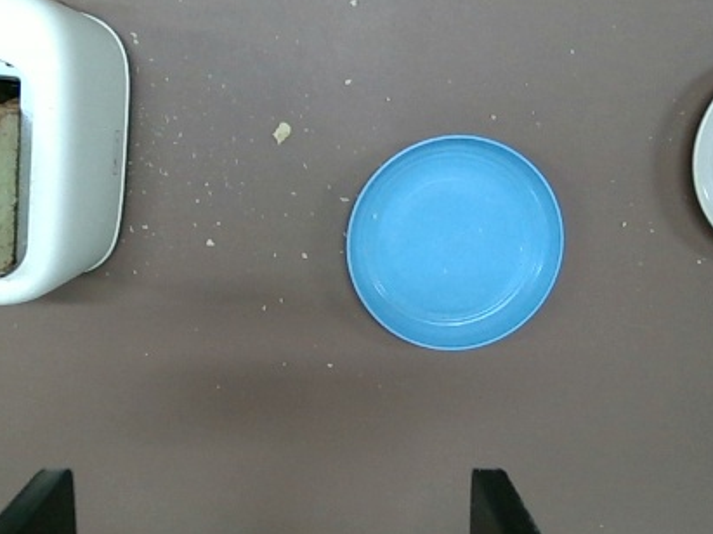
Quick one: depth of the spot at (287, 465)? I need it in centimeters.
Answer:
approximately 67.5 centimeters
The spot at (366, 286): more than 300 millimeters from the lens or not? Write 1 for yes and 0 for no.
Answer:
1
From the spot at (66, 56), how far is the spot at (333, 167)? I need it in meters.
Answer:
approximately 0.258 meters
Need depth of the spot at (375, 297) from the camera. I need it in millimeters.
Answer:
approximately 631 millimeters
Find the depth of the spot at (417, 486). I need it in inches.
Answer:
approximately 27.2 inches
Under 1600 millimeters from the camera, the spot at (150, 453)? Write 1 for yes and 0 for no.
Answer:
1
